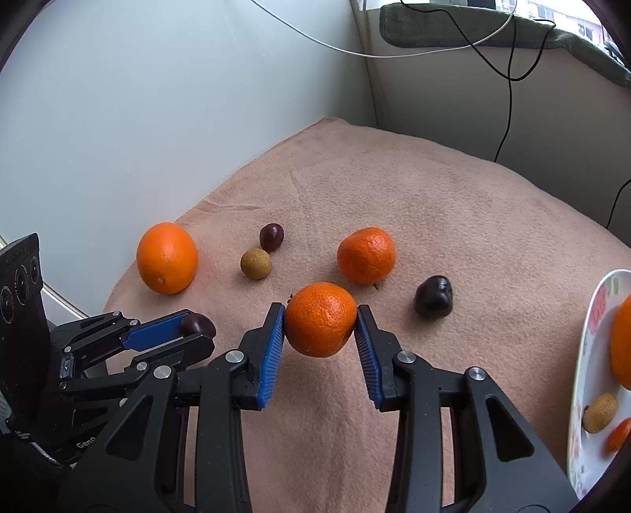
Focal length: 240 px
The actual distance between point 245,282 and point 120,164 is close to 19.4 centimeters.
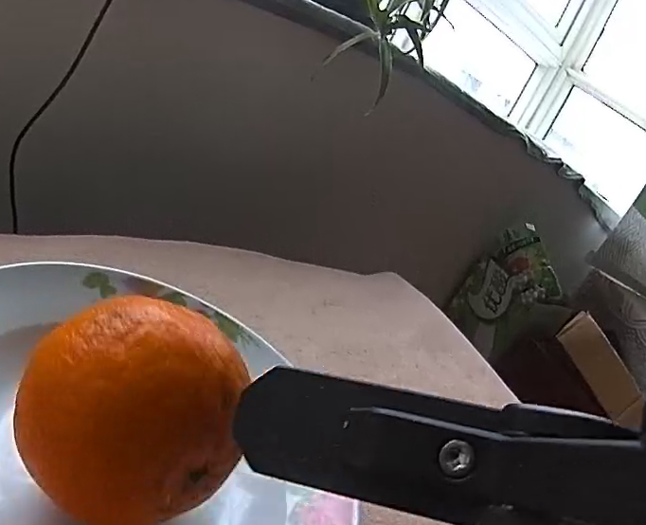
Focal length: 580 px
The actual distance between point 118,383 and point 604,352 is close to 79.5 centimeters.
